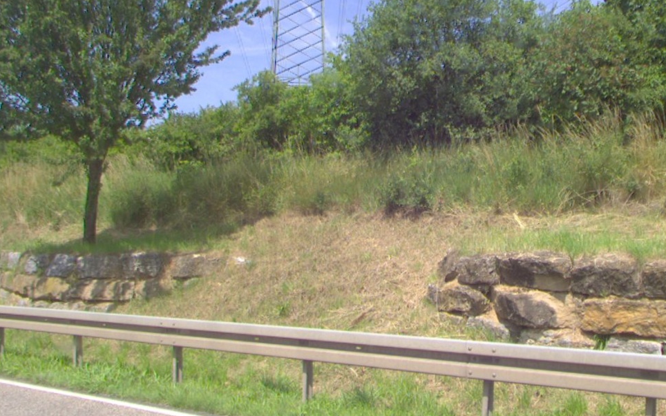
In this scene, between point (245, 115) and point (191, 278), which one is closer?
point (191, 278)

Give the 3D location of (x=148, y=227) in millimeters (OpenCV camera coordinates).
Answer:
(-4215, 460, 16322)

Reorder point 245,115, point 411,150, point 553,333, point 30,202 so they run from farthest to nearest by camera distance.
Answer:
point 30,202 → point 245,115 → point 411,150 → point 553,333

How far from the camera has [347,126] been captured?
17.0 m

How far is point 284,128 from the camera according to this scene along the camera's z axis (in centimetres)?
1817

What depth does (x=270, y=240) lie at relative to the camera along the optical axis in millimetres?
12921

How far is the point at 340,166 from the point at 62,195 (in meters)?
9.04

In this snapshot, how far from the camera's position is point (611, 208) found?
9726 millimetres

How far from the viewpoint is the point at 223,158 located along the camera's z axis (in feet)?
59.5

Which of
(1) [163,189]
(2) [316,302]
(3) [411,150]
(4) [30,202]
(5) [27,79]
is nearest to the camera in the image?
(2) [316,302]

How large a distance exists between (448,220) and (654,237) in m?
3.79

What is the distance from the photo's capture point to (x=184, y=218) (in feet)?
49.8

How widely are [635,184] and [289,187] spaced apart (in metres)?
7.01

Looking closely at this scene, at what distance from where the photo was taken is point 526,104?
486 inches

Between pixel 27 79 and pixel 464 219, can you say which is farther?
pixel 27 79

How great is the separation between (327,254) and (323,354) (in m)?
5.29

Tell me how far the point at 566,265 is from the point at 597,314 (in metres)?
0.62

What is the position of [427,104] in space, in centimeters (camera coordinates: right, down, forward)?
(210, -216, 1479)

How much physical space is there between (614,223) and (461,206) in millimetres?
2754

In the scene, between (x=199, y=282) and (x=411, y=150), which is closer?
(x=199, y=282)

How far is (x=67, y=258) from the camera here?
13536mm

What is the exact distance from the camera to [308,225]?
42.4ft

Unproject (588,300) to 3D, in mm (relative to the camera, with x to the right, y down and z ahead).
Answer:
(2766, 961, 7037)
